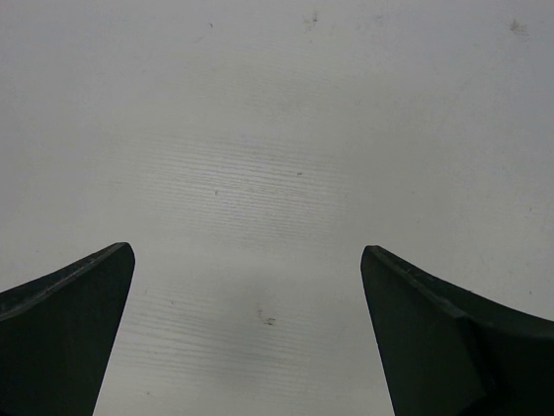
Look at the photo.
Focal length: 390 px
Between the spot at pixel (419, 227) and the spot at pixel (1, 341), the one that lies farther from the camera is the spot at pixel (419, 227).
The estimated depth of the spot at pixel (231, 362) from the camera is 32.2 cm.
The spot at pixel (1, 341) lies at a distance from the spot at pixel (231, 362) of about 27.0 cm.
The spot at pixel (507, 240) lies at roughly 34.9 cm from the camera.
The direct distance between the spot at pixel (507, 240) and the spot at pixel (48, 250) works out to 40.1 cm.
Measured point to point, the spot at pixel (99, 226) and the spot at pixel (332, 210) are 20.2 cm apart.
The camera sees the spot at pixel (48, 250) at a depth of 32.0 cm.
The z-distance from the camera to the spot at pixel (332, 210) is 34.0 cm.
